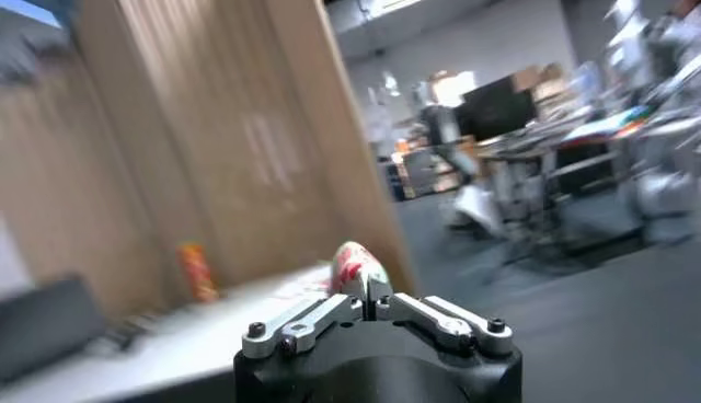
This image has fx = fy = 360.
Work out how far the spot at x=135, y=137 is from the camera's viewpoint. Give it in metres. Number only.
1.479
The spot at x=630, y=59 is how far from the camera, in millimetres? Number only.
2359
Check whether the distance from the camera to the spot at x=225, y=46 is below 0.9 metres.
No
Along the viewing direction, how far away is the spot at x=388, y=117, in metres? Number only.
6.856
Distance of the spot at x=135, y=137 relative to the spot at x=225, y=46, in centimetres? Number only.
54.9
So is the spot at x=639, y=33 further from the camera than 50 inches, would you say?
Yes
